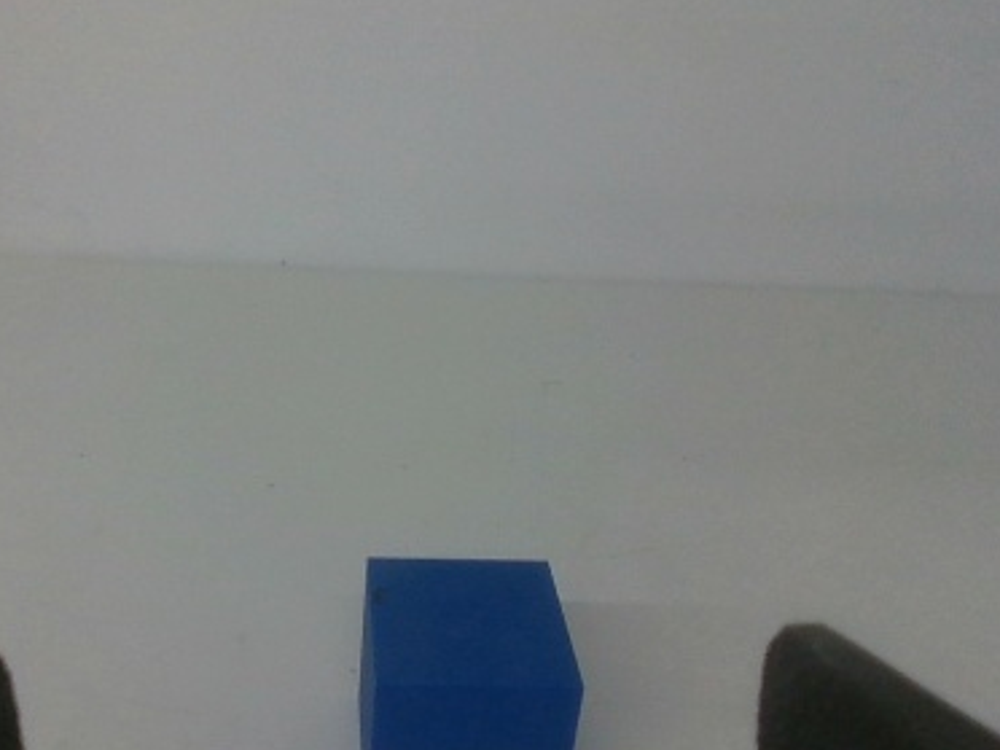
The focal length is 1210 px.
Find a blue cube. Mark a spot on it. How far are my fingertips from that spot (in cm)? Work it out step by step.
Where the fingertips would meet: at (411, 718), depth ≈ 11.9 cm
Blue cube: at (471, 676), depth ≈ 28.8 cm
Ahead = object depth − fingertip depth = 28.8 − 11.9 = 16.9 cm
Right of the fingertips ≈ 2.0 cm
Down from the fingertips ≈ 3.1 cm
Straight-line distance = √(ahead² + right² + down²) = √(16.9² + 2.0² + 3.1²) = 17.3 cm
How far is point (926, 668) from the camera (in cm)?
37.8
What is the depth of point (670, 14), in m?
0.575
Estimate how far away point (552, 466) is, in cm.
47.7
